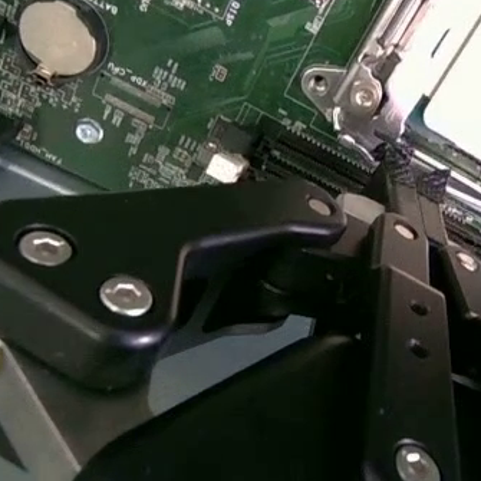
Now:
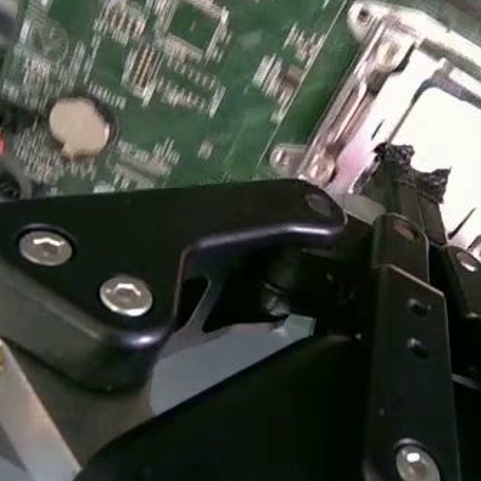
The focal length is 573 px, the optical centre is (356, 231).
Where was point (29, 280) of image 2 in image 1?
on the gripper
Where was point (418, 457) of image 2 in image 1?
on the gripper
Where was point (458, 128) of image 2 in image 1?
out of view
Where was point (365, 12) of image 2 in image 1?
out of view
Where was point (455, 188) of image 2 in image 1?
out of view
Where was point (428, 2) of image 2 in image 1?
out of view
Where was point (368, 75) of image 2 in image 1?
out of view
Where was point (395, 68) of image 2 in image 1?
out of view
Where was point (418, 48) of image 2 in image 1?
out of view
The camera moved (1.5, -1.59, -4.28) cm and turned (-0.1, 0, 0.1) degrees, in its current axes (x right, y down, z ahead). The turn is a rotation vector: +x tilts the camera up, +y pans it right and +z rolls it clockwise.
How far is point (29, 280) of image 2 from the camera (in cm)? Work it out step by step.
In image 1: it moves with the camera, so can't triangulate
Estimated depth ≈ 6.7 cm
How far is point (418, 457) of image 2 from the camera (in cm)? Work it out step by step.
In image 1: it moves with the camera, so can't triangulate
Estimated depth ≈ 6.4 cm
